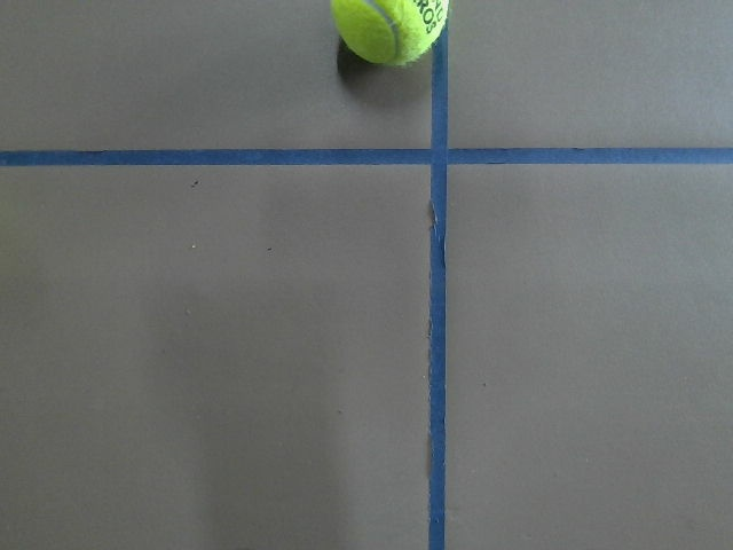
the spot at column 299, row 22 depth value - 34.7 cm
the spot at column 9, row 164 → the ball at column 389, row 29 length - 26.6 cm
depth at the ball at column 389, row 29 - 29.2 cm
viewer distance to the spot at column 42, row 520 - 35.1 cm
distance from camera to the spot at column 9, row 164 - 35.3 cm
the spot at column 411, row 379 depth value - 34.4 cm
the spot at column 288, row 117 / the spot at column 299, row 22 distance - 6.3 cm
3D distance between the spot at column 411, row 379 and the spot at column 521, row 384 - 7.1 cm
